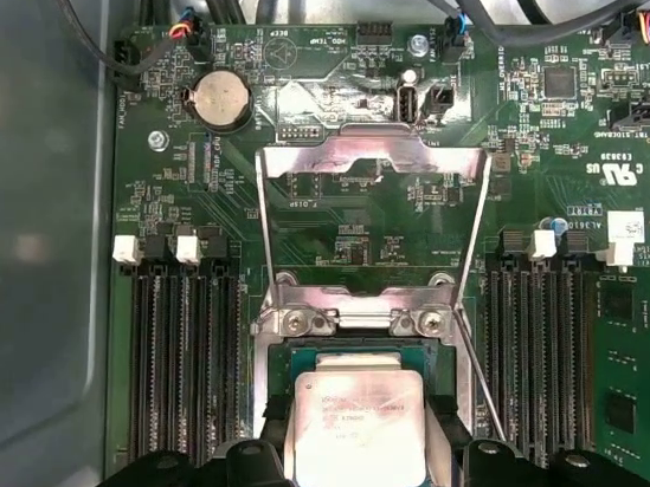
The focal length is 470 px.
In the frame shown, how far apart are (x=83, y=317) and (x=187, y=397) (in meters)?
0.044

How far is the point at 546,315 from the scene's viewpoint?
161 millimetres

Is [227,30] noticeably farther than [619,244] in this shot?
Yes

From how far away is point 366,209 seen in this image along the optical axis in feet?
0.549

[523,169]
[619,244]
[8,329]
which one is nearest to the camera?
[8,329]

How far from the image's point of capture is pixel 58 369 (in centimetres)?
14.4

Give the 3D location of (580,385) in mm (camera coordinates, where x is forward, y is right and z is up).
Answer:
(158, 87, -49)

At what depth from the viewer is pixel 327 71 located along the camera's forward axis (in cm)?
17.0

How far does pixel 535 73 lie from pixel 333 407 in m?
0.139

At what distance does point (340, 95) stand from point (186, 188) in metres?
0.065

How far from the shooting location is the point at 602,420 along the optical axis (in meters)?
0.151

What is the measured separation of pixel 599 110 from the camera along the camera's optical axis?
16.7 centimetres

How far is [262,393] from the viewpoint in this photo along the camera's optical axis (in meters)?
0.164

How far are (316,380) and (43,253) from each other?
92 millimetres

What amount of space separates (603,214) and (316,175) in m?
0.104

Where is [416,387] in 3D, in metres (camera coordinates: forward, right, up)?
(0.157, 0.031, -0.048)

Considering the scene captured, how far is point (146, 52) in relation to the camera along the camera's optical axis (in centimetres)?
17.2

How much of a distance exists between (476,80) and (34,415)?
177 millimetres

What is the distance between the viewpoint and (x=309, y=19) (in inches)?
7.32

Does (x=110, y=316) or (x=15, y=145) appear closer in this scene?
(x=15, y=145)

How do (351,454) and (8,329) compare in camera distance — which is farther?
(351,454)

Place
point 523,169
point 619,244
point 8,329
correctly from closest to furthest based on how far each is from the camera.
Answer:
point 8,329
point 619,244
point 523,169

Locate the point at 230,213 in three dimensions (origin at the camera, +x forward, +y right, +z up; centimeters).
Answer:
(16.9, -3.4, 1.1)
